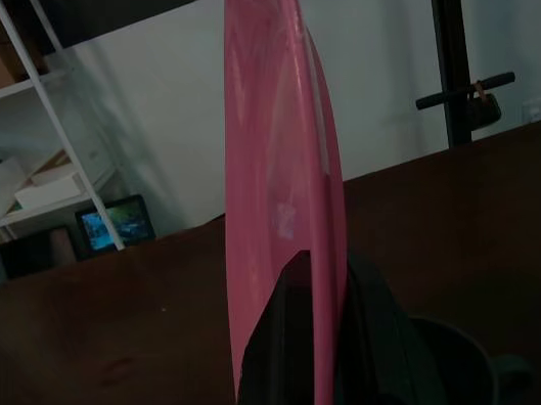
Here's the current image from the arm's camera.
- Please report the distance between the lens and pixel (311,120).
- 6.7 centimetres
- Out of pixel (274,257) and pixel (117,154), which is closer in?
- Pixel (274,257)
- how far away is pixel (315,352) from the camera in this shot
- 6.6 centimetres
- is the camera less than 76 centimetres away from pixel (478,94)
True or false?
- False
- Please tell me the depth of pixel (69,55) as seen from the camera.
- 118.0 centimetres
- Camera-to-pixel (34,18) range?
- 112.1 centimetres
